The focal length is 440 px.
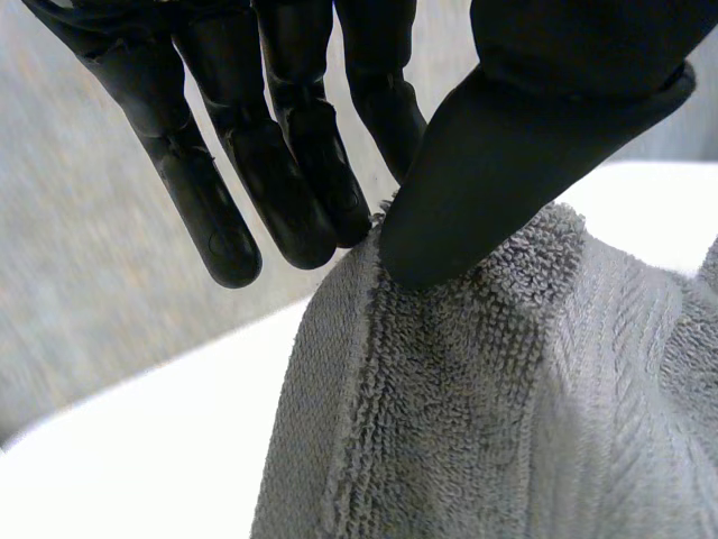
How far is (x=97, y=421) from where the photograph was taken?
598mm

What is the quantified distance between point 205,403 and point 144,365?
0.18 metres

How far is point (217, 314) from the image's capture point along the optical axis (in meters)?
0.71

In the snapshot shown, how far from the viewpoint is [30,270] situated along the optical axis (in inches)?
23.28

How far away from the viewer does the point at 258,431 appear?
0.49 metres

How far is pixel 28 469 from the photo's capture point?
54.0cm

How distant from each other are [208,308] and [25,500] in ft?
1.04

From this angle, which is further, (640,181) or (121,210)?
(640,181)

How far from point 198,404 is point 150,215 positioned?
0.910 feet

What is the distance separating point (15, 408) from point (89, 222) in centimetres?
29.0

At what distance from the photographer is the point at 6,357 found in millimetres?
606

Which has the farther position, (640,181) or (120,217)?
(640,181)

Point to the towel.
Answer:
(471,416)

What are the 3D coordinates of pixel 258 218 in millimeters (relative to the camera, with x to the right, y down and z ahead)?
(-159, -86, 691)

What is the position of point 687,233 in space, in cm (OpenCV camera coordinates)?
(43.1, -5.3, 57.4)

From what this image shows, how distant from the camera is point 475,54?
30.55 inches

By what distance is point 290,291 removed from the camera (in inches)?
29.35
